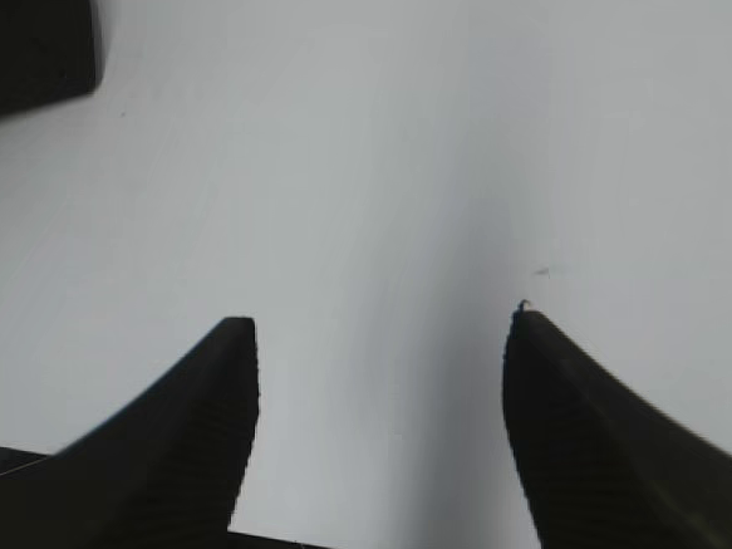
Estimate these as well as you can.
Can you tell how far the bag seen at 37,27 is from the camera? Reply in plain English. The bag seen at 37,27 has a depth from the camera of 0.347 m.
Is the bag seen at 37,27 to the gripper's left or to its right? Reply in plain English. Relative to my fingers, the bag seen at 37,27 is on my left.
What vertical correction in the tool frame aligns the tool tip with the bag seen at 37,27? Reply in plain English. In gripper coordinates, the vertical delta from the gripper's pointing axis to the bag seen at 37,27 is 0.036 m up.
